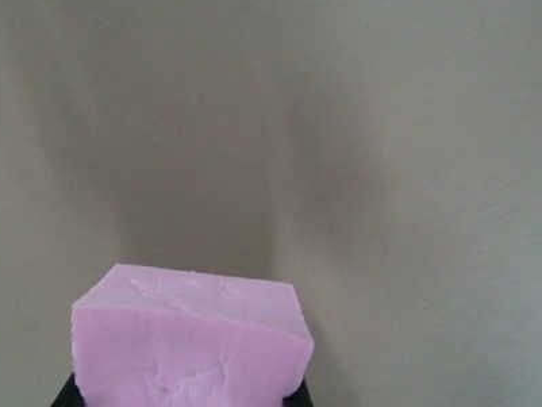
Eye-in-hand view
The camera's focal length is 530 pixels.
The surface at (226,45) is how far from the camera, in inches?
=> 8.5
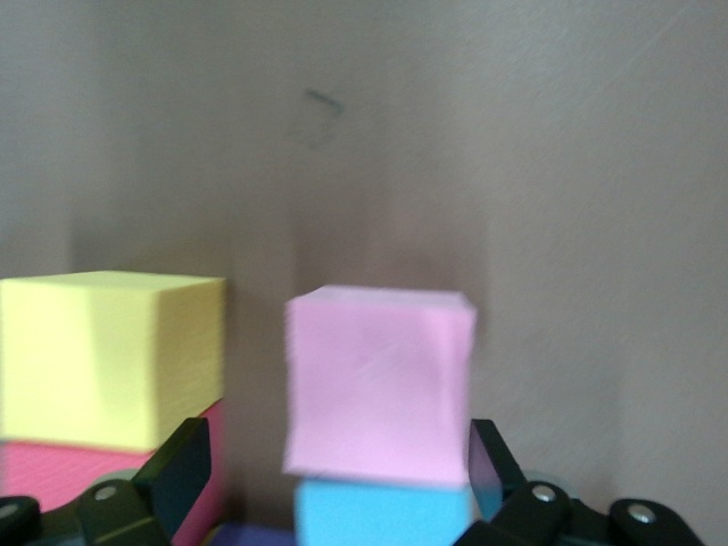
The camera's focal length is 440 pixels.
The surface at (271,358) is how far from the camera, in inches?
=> 8.4
